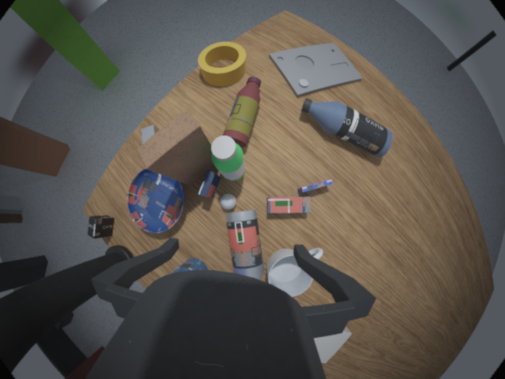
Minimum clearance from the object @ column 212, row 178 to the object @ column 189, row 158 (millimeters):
12
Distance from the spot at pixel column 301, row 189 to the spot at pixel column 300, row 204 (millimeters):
27
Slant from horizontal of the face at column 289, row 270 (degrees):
0
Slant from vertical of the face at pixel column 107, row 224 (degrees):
0
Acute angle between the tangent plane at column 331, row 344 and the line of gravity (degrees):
90
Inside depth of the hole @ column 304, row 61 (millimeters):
6
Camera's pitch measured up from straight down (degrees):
5
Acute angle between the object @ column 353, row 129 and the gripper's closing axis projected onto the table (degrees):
18
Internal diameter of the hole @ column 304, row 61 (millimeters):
49
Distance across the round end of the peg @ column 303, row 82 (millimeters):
21
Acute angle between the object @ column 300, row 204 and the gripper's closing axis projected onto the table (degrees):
2
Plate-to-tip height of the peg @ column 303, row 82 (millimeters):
7
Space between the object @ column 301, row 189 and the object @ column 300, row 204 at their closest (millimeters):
8
